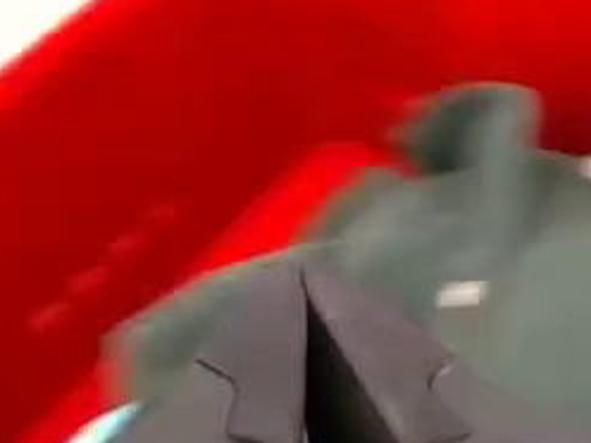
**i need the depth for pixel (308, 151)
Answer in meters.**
about 0.530 m

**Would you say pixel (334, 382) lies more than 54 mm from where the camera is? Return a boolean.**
true

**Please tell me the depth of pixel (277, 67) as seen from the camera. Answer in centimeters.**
about 49.1 cm

